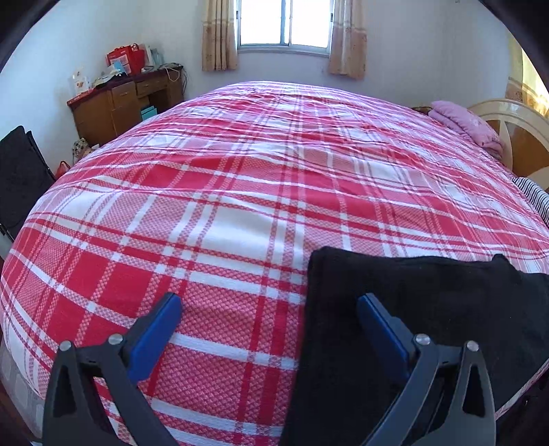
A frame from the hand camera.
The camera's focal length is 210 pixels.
farther from lens, the spot at 242,155 or the black pants at 422,308	the spot at 242,155
depth reading for the wooden desk at 124,102	106.9 centimetres
depth reading for the spot at 345,367	8.6 centimetres
distance the black pants at 422,308 to the spot at 242,155	23.0 centimetres
the spot at 217,389 vs the spot at 420,166 nearer	the spot at 217,389
depth reading for the spot at 371,210	18.5 centimetres
est. distance the spot at 345,367 to the wooden desk at 124,102	183.4 centimetres
